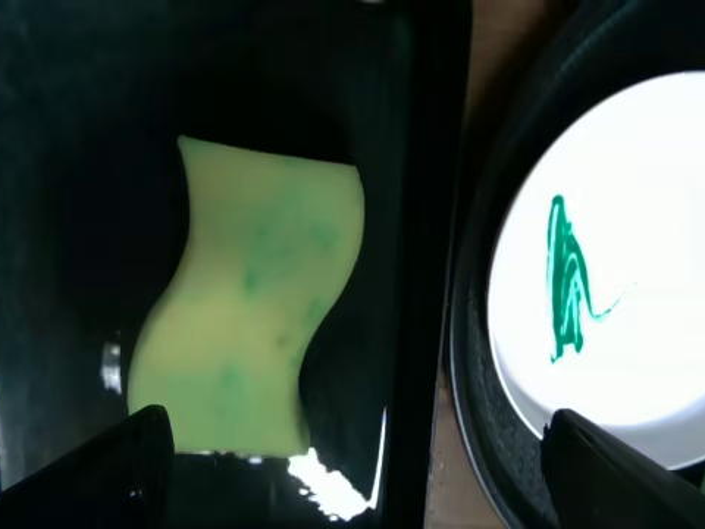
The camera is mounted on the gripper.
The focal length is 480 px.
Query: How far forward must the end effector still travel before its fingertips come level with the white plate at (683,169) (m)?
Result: 0.152 m
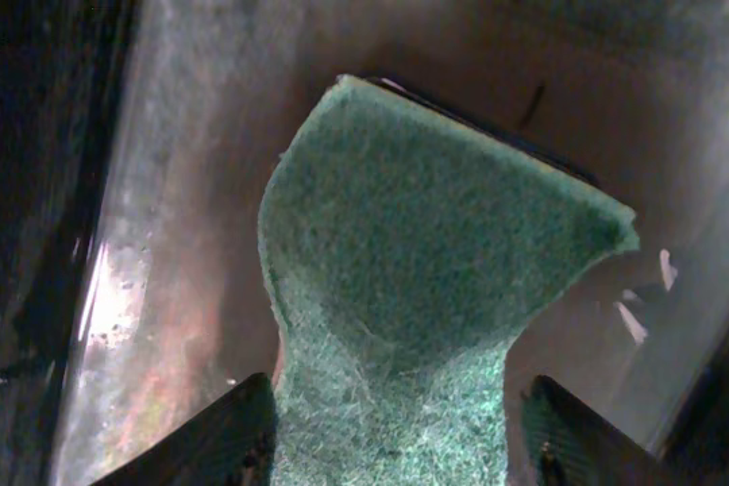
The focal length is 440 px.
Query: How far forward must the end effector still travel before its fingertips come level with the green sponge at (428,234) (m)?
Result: 0.015 m
